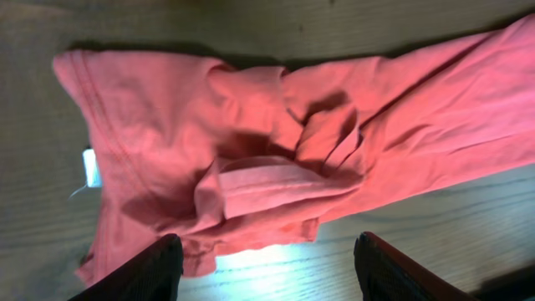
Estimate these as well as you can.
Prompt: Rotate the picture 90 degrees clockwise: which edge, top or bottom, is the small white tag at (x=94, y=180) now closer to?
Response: top

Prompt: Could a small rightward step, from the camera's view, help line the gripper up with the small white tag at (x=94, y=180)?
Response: no

